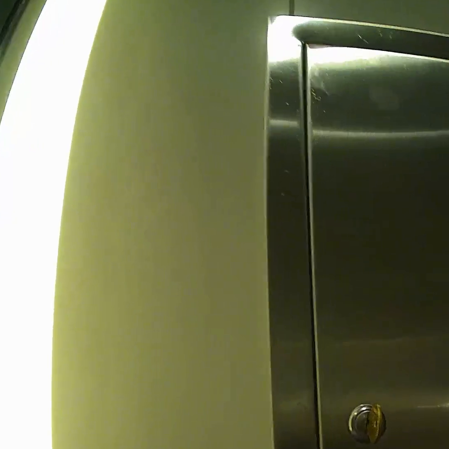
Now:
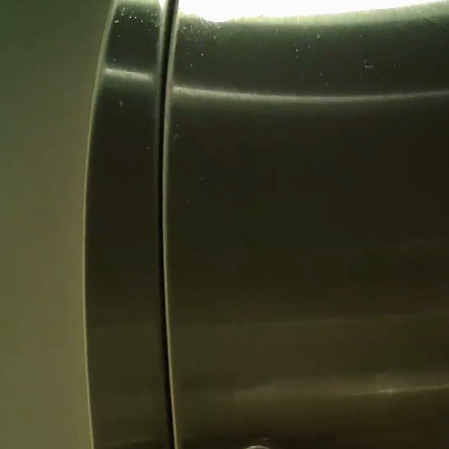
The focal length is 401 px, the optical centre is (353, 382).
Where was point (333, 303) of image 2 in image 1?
[413, 317]
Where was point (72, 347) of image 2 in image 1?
[259, 342]
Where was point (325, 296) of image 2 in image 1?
[408, 313]
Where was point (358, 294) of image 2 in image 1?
[429, 311]
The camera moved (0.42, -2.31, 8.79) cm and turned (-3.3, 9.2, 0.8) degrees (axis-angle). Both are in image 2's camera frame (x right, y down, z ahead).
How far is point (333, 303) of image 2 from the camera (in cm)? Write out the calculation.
Match in image 1: (413, 317)
Lens distortion: small
Corrected for the turn = (413, 317) rotated by (3.3, -9.2, -0.8) degrees = (347, 293)
Parallax in x = 347 - 333 = 14 px
Pixels from centre = 347 - 353 = -6 px
Depth = (focal length · move right - pixels from centre · move ahead) / parallax = (401 · 0.42 - (-6) · 8.79) / 14 = (168.42 - (-52.74)) / 14 = 221.16 / 14 = 15.8 cm
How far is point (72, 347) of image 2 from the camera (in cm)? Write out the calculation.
Match in image 1: (259, 342)
Lens distortion: too large to triangulate
Depth by eye ≈ 12.4 cm
